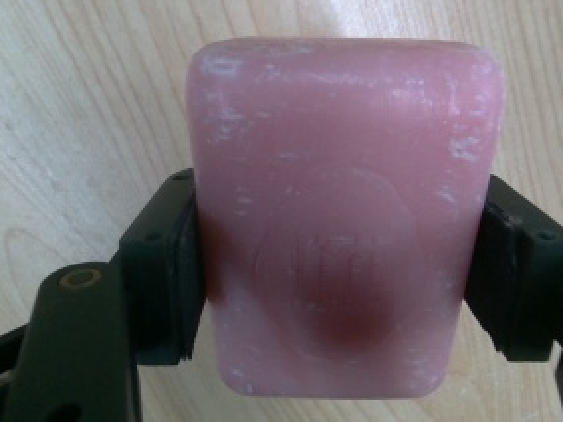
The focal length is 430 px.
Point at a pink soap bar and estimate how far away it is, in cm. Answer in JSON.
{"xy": [343, 125], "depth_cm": 5.8}
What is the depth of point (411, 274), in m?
0.07
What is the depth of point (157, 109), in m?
0.13
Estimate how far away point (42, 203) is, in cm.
13.5
